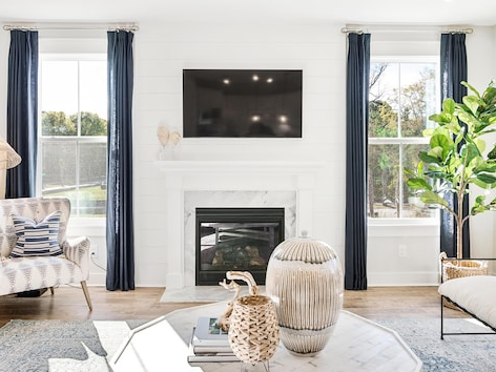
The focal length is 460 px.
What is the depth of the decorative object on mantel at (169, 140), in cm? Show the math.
Endpoints: (166, 125), (166, 160)
Actual size: about 34.2 cm
Apparent size = 160 - 125 = 35 px
Distance from the camera = focal length * actual size / apparent size = 460 * 34.2 / 35 = 449.5 cm
